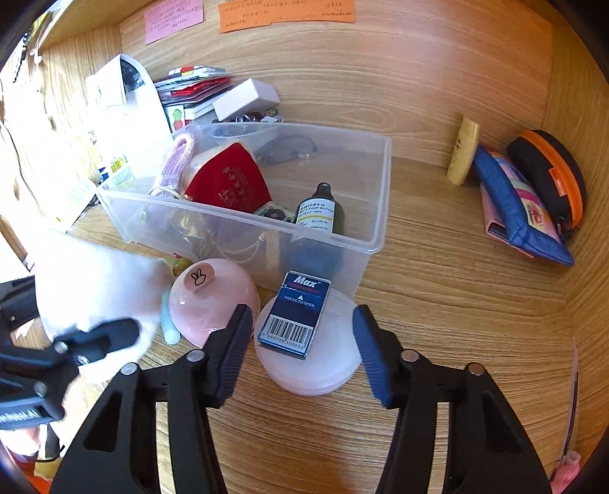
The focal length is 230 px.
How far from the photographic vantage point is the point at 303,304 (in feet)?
0.41

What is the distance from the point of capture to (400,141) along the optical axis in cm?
31.0

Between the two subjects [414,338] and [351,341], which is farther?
[414,338]

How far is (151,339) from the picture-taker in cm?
11.2

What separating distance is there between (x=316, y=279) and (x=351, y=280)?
21 mm

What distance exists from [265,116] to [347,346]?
30.8 centimetres

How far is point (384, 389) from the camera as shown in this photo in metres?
0.07

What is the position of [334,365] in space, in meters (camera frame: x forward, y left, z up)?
(0.109, -0.017, -0.058)

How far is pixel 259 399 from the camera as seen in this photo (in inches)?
4.79

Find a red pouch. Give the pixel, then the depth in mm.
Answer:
(228, 182), 187 mm

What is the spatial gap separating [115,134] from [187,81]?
0.564ft

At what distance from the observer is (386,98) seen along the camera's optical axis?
10.56 inches

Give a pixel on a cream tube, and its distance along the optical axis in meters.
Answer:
[463,152], 0.241 meters

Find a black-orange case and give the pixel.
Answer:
(548,179)

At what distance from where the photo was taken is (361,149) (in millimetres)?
219

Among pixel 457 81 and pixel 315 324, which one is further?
pixel 457 81

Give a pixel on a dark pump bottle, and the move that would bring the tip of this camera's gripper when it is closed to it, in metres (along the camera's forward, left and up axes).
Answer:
(320, 209), offset (0.042, -0.013, 0.068)

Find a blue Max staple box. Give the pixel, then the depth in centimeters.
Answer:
(295, 315), 12.2 centimeters

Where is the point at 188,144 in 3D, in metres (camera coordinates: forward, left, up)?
(0.206, 0.118, 0.113)

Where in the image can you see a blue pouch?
[518, 213]

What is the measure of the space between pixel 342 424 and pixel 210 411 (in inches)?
3.20

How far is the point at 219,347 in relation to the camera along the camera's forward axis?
0.258 ft

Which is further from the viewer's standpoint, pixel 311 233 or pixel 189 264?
pixel 189 264
